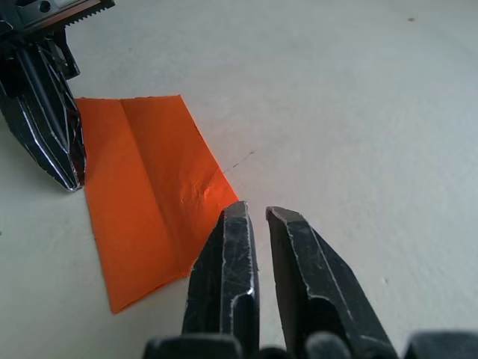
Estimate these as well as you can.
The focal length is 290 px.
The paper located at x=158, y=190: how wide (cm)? 7.2
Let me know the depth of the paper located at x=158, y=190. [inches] 5.7
